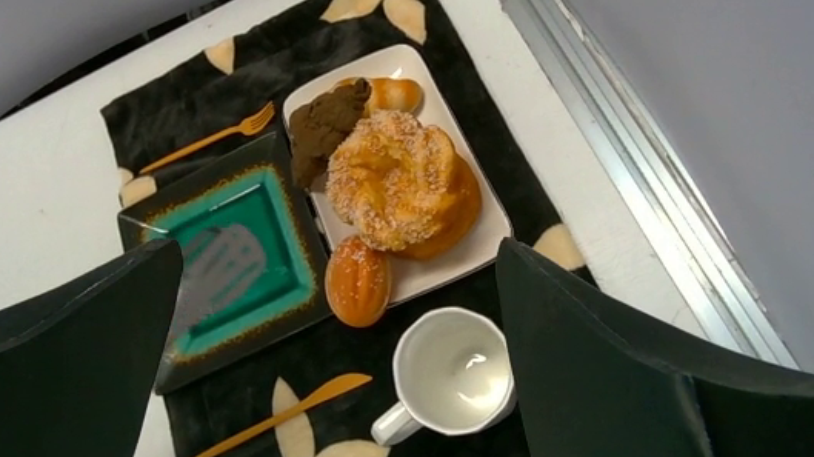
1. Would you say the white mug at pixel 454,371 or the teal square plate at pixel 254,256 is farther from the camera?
the teal square plate
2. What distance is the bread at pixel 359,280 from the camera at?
roughly 49.5cm
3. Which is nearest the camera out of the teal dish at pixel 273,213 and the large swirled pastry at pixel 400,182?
the large swirled pastry
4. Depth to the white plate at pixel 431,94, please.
roughly 60.3cm
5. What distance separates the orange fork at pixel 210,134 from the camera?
roughly 68.0cm
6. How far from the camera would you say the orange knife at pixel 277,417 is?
roughly 53.5cm
